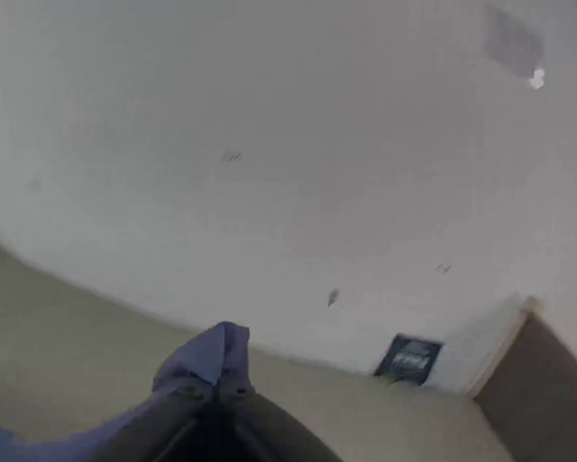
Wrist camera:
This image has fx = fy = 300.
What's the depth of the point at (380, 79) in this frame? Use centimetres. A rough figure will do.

Approximately 65 cm

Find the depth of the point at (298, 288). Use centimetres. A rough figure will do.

Approximately 78 cm

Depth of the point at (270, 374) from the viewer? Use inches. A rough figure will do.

Approximately 27 in

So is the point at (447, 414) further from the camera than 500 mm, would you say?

Yes

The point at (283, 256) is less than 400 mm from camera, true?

No

